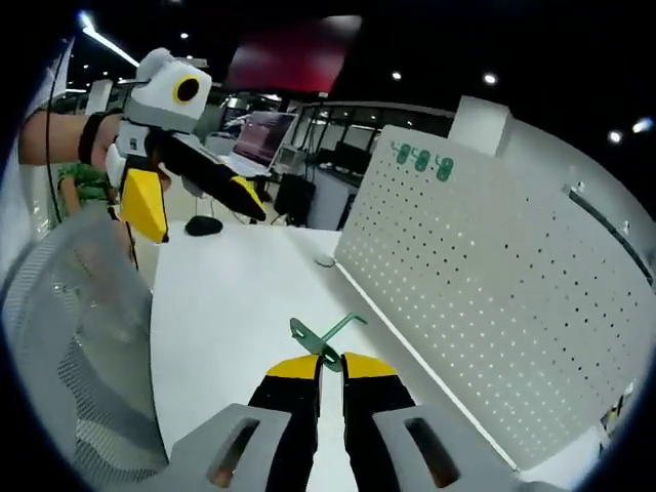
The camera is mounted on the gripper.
> Range to point <303, 224> in meters? Number only.
2.76
> Which one's nearer, point <182, 202> or point <278, 172>?
point <182, 202>
> point <458, 127> further from lens than point <272, 122>
Answer yes or no.
yes
> Q: distance between point <272, 122> and point <182, 202> in meters? Number only.
2.07
